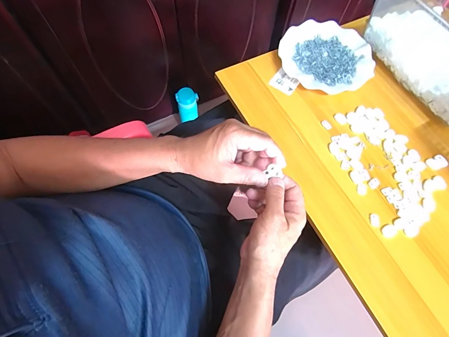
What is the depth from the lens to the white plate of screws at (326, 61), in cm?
54.4
